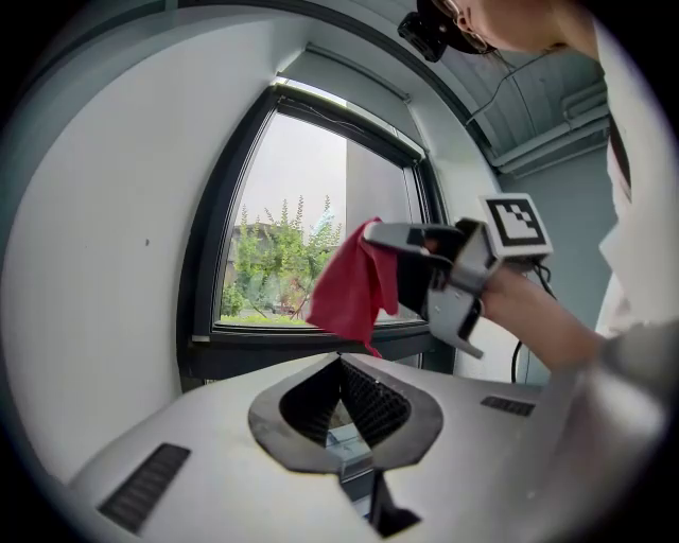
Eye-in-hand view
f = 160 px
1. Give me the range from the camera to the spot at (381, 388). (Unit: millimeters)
67 millimeters.
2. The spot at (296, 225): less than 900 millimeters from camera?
Yes.
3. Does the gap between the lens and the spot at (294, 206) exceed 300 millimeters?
Yes.
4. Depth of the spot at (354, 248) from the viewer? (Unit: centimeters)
20.1 centimeters.
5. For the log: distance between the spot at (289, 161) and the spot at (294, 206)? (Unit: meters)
0.171 meters.
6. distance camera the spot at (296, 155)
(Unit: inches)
18.2 inches.
